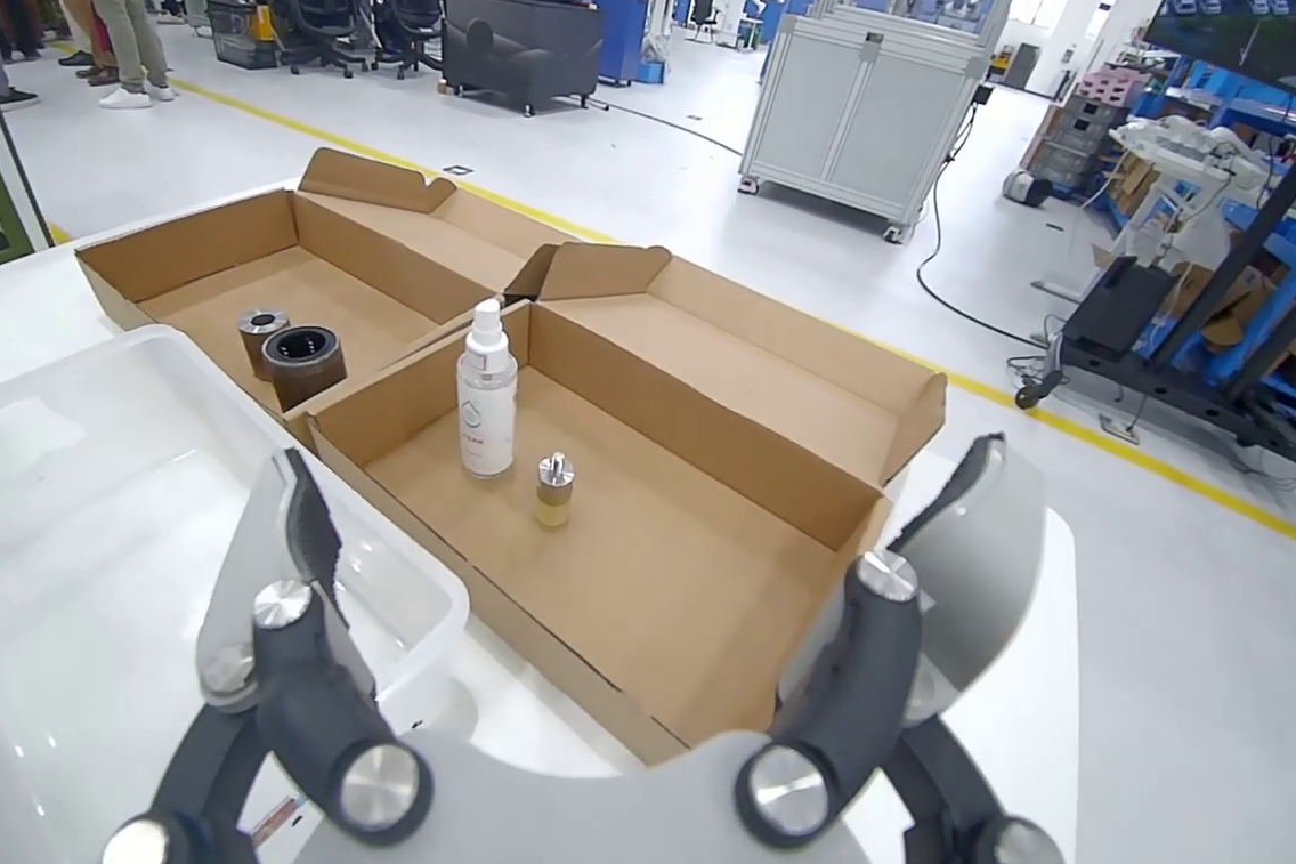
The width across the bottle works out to 3.8 cm.
